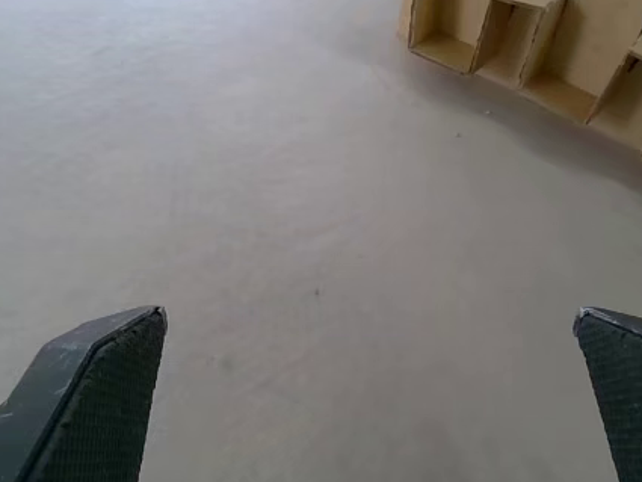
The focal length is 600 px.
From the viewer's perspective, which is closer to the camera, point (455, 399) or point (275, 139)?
point (455, 399)

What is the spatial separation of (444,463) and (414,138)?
11.7cm

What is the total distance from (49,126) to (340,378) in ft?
0.420

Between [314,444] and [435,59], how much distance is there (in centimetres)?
15.6

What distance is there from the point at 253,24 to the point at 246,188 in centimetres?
9.7

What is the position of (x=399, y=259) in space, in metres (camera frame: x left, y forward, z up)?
(-0.022, 0.170, -0.005)

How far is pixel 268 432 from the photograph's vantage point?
131 mm

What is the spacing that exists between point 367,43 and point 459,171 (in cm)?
8.1

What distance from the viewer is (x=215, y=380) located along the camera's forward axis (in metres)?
0.139

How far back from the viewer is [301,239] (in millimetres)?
172

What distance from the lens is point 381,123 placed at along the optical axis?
8.47 inches

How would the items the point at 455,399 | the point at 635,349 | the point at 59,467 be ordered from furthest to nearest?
1. the point at 455,399
2. the point at 635,349
3. the point at 59,467

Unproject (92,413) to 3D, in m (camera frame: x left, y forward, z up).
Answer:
(0.027, 0.069, -0.020)

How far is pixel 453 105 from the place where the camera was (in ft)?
0.739

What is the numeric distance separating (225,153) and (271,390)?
0.284 feet

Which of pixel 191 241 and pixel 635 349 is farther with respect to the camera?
pixel 191 241

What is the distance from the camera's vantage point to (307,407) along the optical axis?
13.6 centimetres

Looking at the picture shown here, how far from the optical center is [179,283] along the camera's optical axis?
0.157 metres

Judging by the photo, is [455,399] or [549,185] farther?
[549,185]

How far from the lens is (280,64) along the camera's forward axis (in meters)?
0.232

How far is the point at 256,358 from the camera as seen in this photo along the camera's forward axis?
0.144 m

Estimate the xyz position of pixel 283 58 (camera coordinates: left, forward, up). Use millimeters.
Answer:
(15, 236, 70)

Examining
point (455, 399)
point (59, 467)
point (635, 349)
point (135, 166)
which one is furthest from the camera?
point (135, 166)
